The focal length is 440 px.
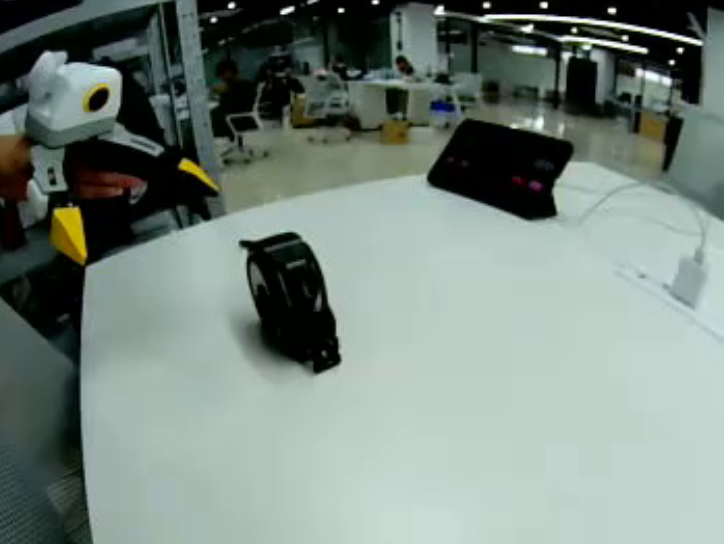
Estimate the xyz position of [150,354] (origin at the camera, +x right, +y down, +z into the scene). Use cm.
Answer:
(-19.3, 6.7, 36.3)

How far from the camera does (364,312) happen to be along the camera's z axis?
1.250 feet

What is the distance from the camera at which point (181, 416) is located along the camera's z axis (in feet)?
0.909

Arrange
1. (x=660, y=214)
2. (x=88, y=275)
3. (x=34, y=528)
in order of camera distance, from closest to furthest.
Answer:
(x=34, y=528) < (x=88, y=275) < (x=660, y=214)

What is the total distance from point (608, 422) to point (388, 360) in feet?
0.550

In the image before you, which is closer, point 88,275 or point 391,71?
point 88,275

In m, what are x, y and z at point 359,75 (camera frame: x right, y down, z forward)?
(-0.017, -2.742, 5.669)

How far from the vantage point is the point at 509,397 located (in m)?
0.281

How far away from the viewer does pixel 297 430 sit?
262 mm

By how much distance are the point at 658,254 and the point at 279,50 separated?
594.5 centimetres

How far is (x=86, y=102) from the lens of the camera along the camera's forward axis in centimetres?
28.9

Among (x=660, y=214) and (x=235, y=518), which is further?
(x=660, y=214)

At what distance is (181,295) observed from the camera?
0.449 m

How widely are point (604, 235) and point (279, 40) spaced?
19.397 feet

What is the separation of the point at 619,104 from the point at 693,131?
16.747 ft

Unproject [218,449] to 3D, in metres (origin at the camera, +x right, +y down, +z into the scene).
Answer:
(-0.091, 0.109, 0.249)

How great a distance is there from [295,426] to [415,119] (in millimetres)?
4891

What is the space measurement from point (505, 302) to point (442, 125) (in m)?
4.785

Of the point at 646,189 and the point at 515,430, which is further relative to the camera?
the point at 646,189

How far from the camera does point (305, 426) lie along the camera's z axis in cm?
26.6

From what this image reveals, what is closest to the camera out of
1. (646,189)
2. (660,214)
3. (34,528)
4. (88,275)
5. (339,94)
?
(34,528)

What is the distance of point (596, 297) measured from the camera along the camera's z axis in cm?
39.2

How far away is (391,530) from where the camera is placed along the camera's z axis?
0.648ft
